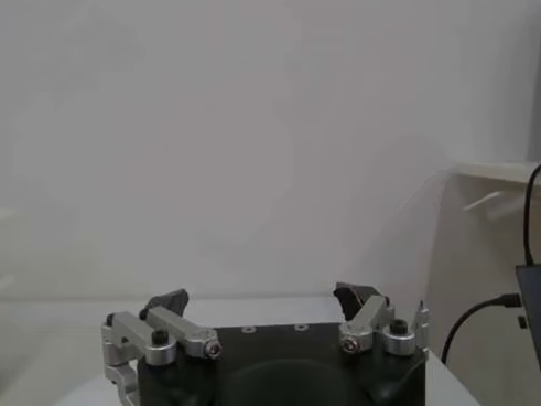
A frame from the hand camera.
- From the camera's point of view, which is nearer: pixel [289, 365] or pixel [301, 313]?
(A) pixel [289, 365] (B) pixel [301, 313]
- A
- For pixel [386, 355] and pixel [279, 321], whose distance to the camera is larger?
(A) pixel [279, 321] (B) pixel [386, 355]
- A
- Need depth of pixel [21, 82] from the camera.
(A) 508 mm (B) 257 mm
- A
